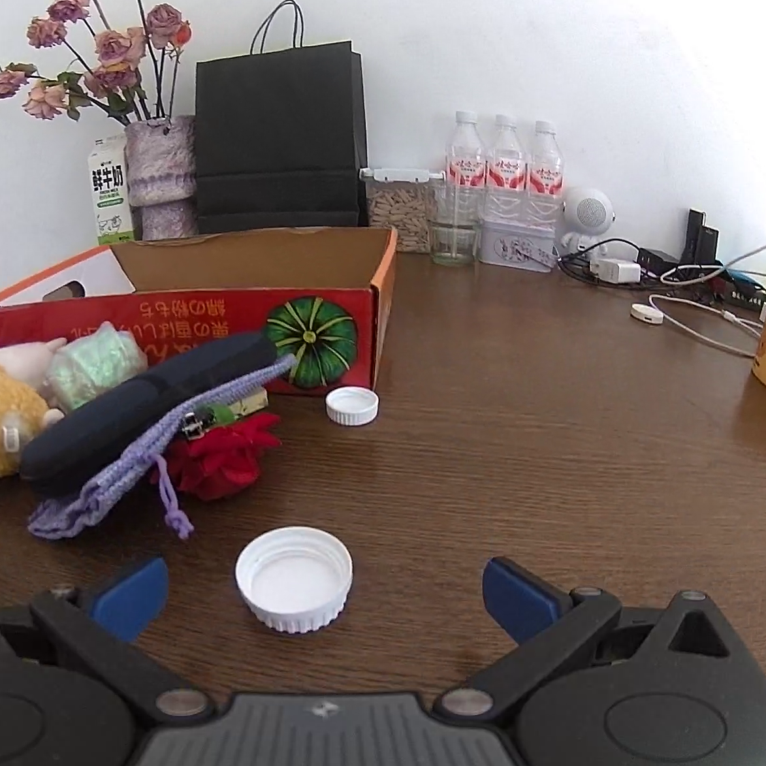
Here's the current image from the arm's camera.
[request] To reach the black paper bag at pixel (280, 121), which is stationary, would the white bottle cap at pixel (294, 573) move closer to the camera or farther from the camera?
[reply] Farther.
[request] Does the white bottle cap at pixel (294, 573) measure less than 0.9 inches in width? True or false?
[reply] False.
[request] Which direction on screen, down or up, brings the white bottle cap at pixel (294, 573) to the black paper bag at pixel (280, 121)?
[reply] Up.
